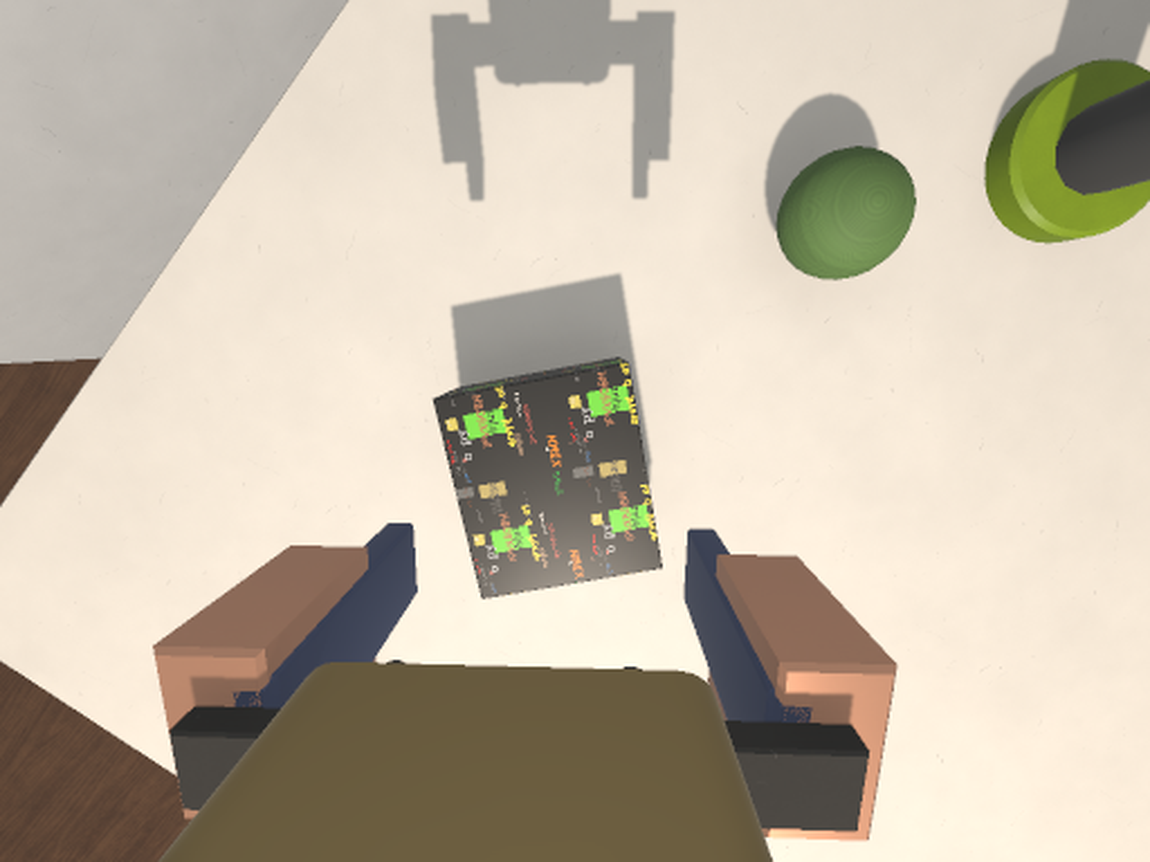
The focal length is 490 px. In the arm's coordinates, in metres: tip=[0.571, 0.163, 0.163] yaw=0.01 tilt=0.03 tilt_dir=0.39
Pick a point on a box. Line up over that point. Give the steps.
Box: at (551, 477)
Going straight down, the gripper lands at: (561, 460)
Offset right in the picture ≈ -0.005 m
Offset up in the picture ≈ -0.009 m
Picture right, in the arm's axes = (cos(yaw), sin(yaw)) = (cos(0.01), sin(0.01)) = (1.000, 0.010)
Picture up, in the arm's axes = (-sin(yaw), cos(yaw)) = (-0.010, 1.000)
Move = offset right · picture right + offset up · picture up = -0.005 · (1.000, 0.010) + (-0.009) · (-0.010, 1.000) = (-0.005, -0.009) m
Target = tip + move = (0.571, 0.163) + (-0.005, -0.009) = (0.566, 0.154) m
Length of the move = √((-0.005)² + (-0.009)²) = 0.010 m
Lined up before moving (within 0.02 m)? 0.010 < 0.02, so yes
